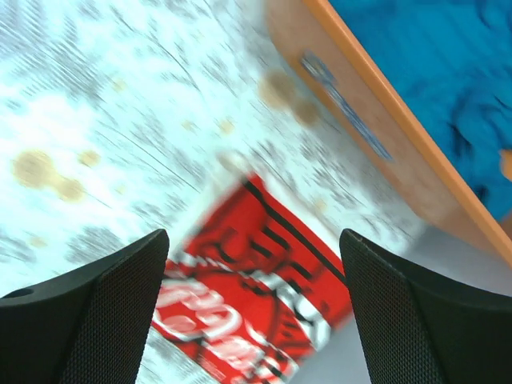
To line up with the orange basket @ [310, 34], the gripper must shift right.
